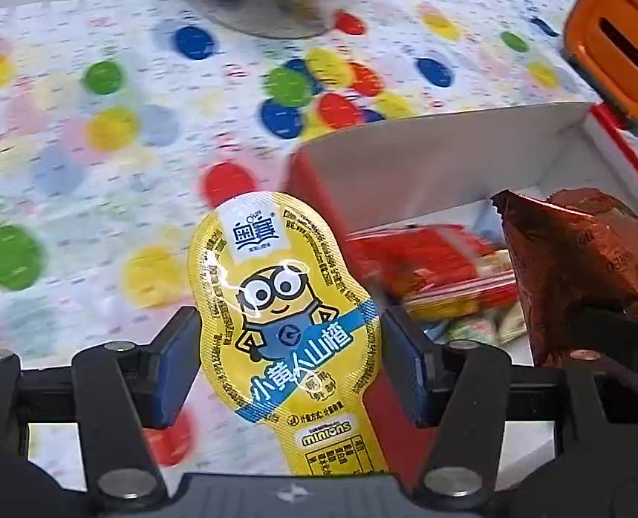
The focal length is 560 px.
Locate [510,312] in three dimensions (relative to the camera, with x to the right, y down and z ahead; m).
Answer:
(0.134, 0.040, 0.374)

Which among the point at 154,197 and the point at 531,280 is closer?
the point at 531,280

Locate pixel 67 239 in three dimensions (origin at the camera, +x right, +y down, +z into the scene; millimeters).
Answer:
(-170, -10, 351)

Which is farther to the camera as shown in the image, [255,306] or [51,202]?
[51,202]

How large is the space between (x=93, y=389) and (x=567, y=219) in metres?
0.155

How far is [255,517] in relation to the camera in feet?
0.192

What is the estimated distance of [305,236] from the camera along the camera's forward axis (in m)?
0.164

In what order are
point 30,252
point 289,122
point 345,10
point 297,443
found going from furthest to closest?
point 345,10 → point 289,122 → point 30,252 → point 297,443

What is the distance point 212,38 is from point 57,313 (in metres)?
0.313

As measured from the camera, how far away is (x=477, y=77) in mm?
577

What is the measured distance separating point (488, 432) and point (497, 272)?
295 millimetres

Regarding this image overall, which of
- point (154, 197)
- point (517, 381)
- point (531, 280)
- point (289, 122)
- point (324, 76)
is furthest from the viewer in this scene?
point (324, 76)

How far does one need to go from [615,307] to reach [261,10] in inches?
18.51

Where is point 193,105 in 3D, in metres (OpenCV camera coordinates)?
(-0.105, -0.128, 0.447)

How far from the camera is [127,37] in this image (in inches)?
18.70

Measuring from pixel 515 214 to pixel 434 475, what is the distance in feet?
0.461

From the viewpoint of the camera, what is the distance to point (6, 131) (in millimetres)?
383

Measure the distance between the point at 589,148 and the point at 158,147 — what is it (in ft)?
1.171

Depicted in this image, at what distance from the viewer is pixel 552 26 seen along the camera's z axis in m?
0.702

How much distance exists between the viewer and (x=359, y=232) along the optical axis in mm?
414

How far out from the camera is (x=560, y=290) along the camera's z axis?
0.185m

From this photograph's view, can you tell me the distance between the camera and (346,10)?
58.9 cm

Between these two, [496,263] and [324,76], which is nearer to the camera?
[496,263]
